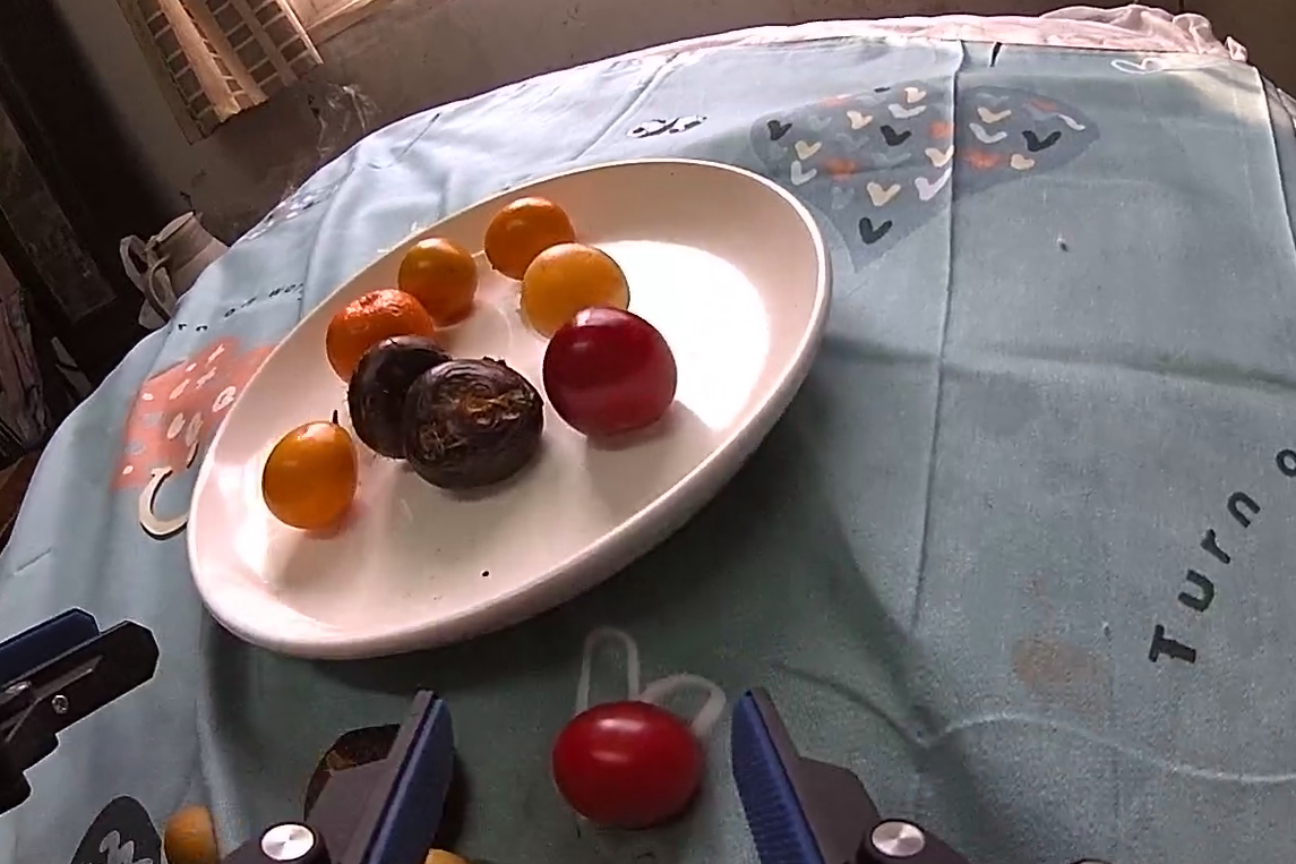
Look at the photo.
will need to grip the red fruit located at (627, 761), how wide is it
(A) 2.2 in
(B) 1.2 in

(B) 1.2 in

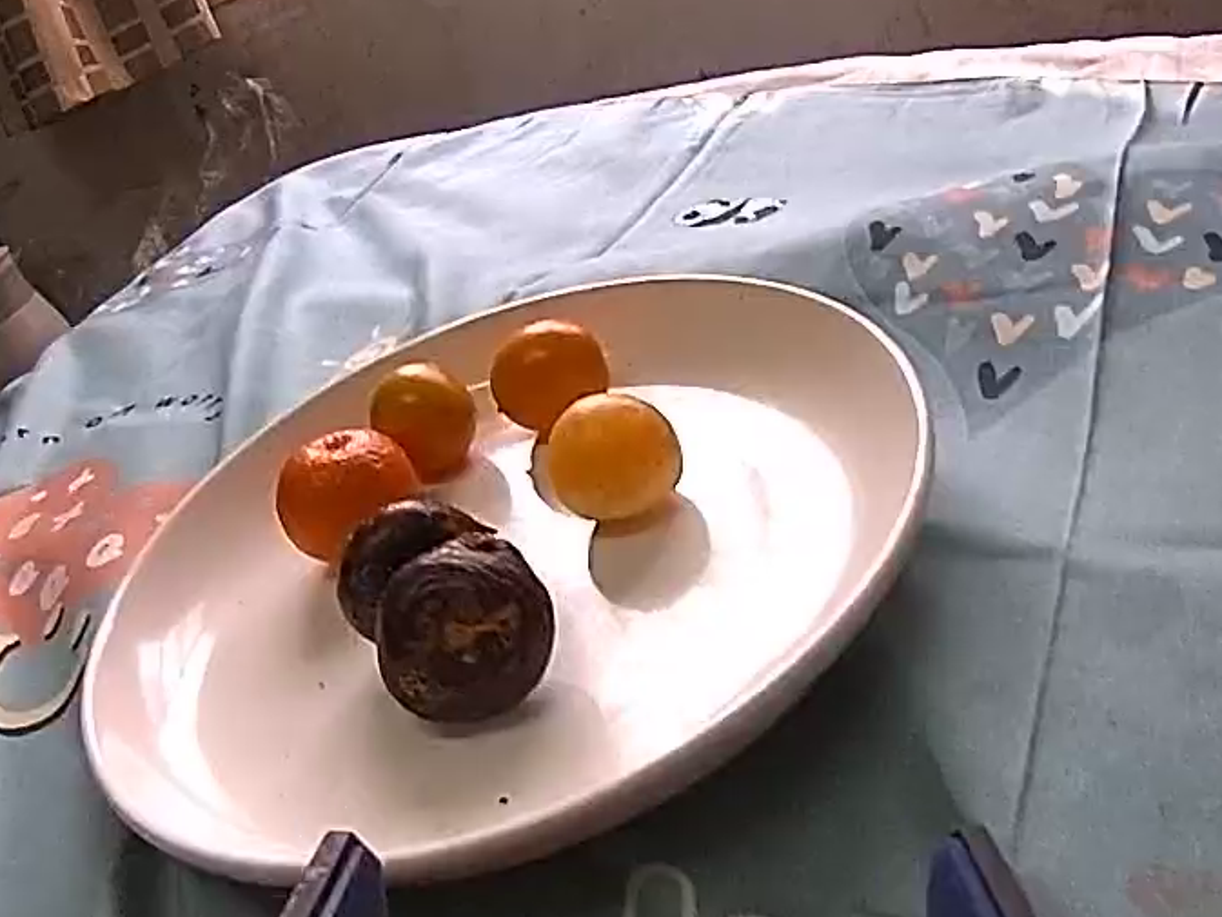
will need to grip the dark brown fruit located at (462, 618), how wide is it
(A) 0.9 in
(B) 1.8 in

(B) 1.8 in

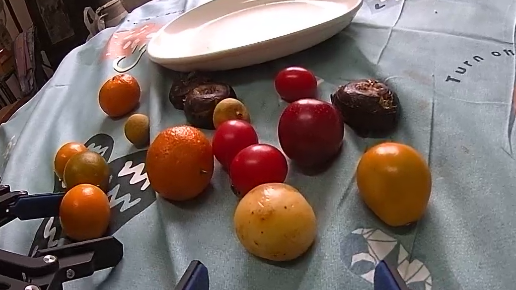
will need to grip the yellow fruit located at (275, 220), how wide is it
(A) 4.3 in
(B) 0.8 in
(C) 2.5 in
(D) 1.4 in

(D) 1.4 in

